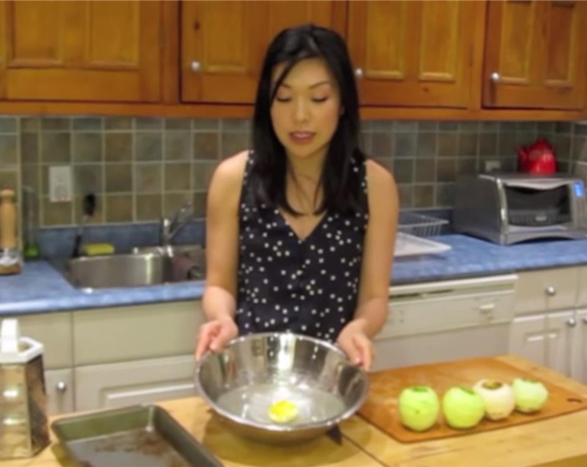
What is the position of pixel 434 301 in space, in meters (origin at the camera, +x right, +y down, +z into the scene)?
(0.44, 0.21, 2.80)

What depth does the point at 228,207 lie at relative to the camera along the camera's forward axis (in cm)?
188

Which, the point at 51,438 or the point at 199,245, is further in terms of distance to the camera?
the point at 199,245

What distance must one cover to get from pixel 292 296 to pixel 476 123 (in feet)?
6.08

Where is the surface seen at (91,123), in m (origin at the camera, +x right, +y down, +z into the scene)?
(-0.65, -0.35, 2.86)

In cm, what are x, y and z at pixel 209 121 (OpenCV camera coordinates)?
(-28, -38, 303)

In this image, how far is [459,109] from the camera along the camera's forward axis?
311 centimetres

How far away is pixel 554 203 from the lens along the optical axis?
335 cm

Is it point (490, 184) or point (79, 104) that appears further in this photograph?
point (490, 184)

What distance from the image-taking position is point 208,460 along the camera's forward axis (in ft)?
4.33

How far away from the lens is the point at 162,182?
300 cm

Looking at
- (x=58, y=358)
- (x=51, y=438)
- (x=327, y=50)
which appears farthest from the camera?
(x=58, y=358)

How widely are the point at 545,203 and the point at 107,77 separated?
1.71m

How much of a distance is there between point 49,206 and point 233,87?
711mm

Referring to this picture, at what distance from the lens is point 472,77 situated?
310 centimetres

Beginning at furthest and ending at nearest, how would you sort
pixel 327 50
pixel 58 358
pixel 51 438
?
pixel 58 358 → pixel 327 50 → pixel 51 438

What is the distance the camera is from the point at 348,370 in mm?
1557

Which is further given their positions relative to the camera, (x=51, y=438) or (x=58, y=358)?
(x=58, y=358)

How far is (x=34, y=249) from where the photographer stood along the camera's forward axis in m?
2.81

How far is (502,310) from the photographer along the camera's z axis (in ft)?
9.62

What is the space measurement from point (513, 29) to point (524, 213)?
2.17ft

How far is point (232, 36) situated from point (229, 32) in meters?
0.01
